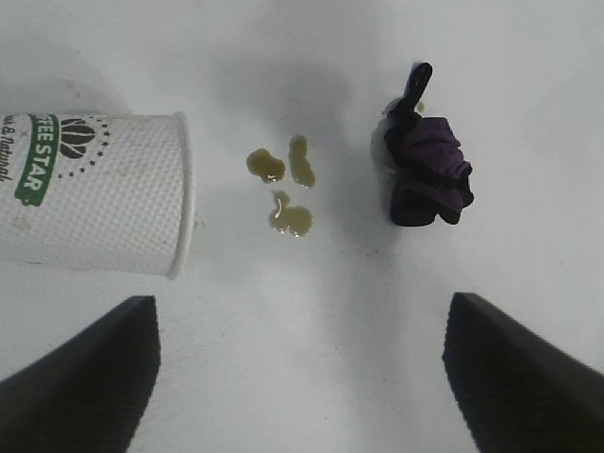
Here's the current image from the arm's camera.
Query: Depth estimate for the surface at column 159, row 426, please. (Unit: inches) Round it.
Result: About 12 inches
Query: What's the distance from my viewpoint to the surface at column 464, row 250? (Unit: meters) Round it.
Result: About 0.46 meters
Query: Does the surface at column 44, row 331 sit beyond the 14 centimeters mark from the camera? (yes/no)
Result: Yes
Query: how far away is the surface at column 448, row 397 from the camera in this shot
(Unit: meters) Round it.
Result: About 0.44 meters
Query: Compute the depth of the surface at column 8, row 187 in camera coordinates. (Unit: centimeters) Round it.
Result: About 19 centimeters
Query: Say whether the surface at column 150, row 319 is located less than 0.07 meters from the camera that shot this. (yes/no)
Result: No
